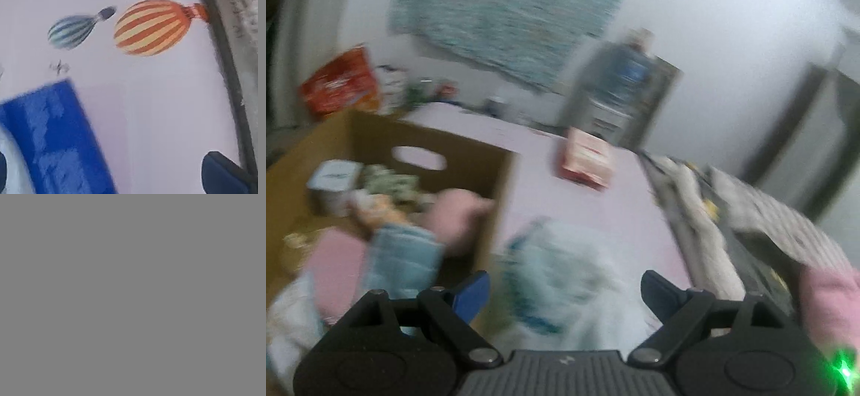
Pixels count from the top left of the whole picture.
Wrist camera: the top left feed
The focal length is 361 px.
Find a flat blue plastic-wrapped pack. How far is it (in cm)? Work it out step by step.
Pixel: (69, 155)
Endpoints: (35, 193), (105, 163)
Size in the image = √((105 - 35)² + (193 - 163)²) = 76 px
Actual size ≈ 4.8 cm
Depth = focal length × actual size / size in the image = 361 × 4.8 / 76 = 22.8 cm
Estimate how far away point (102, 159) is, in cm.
22.4
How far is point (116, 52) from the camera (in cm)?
28.6
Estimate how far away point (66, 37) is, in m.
0.31
